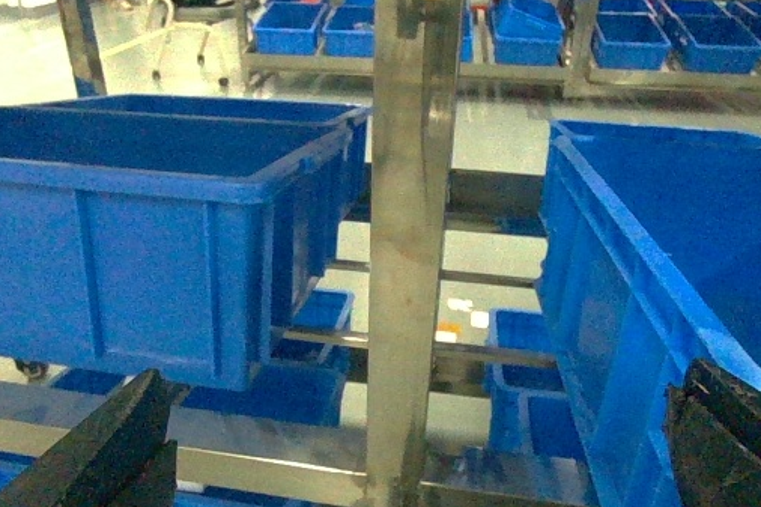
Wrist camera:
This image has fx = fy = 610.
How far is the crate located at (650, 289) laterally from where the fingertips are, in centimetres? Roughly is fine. 14cm right
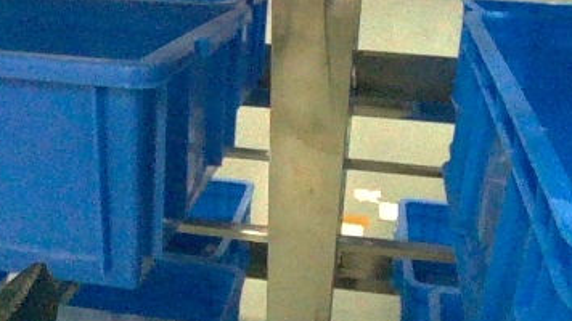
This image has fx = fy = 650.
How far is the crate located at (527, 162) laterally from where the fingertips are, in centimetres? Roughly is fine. 12cm right
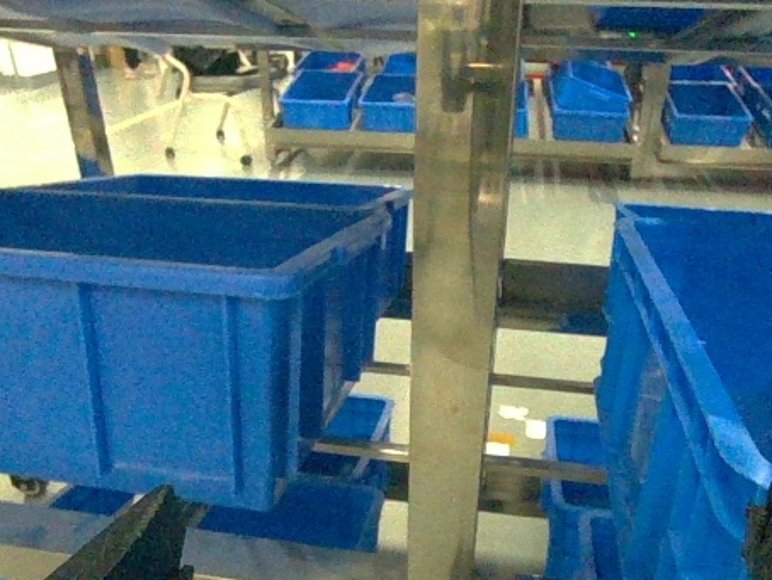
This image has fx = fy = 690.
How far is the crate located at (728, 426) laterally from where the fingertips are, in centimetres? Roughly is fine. 12cm right
